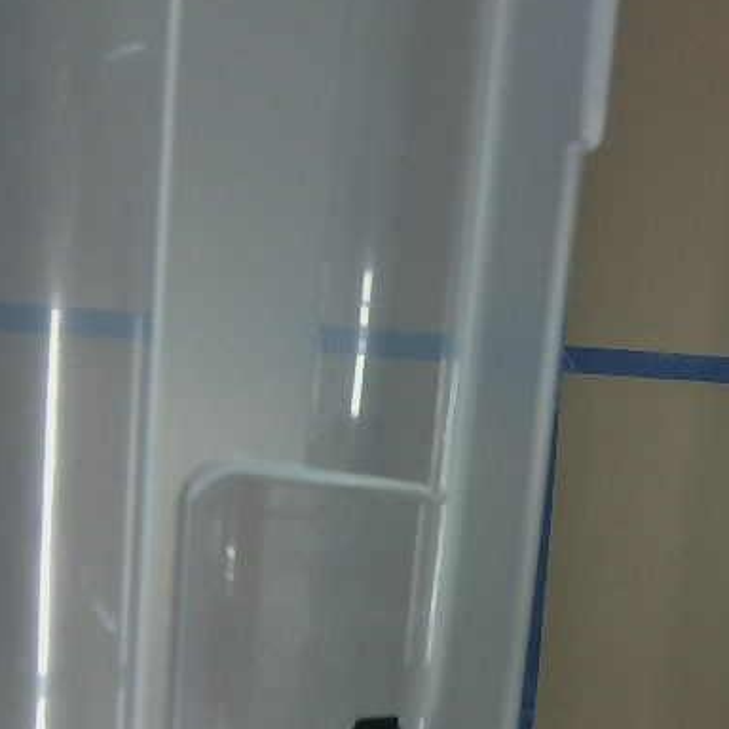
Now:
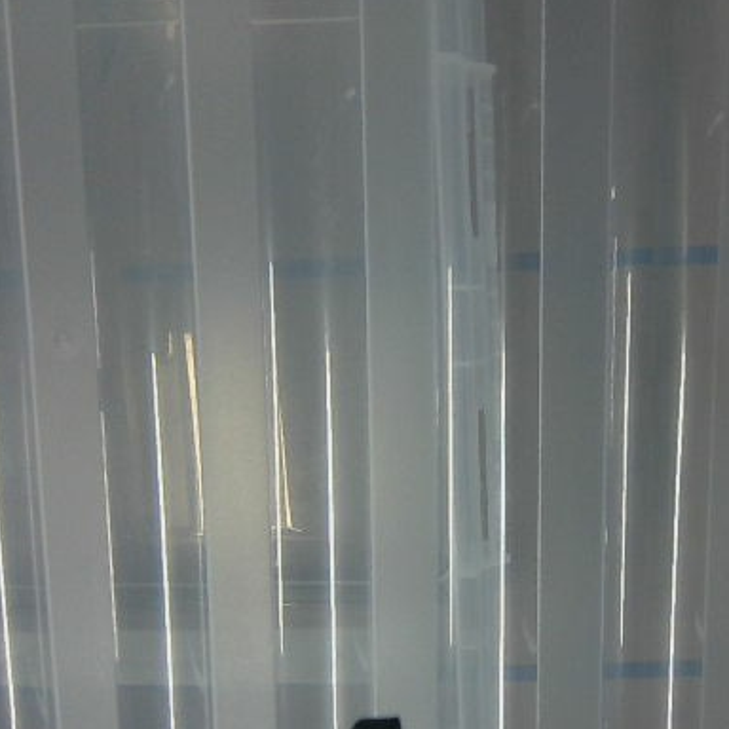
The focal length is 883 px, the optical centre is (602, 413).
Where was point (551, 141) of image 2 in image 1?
out of view
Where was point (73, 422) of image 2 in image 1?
out of view
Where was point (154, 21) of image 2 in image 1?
out of view
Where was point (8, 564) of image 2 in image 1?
out of view
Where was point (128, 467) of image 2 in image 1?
out of view
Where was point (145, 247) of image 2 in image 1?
out of view
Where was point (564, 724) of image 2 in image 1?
out of view
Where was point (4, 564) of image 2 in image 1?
out of view
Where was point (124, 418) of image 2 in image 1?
out of view
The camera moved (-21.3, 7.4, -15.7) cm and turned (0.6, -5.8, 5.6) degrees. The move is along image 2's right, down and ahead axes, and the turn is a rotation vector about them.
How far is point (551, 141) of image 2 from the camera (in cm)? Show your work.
Match in image 1: out of view, so can't triangulate
Estimated depth: about 47.5 cm
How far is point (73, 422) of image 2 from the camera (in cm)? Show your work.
Match in image 1: out of view, so can't triangulate
Estimated depth: about 49.6 cm
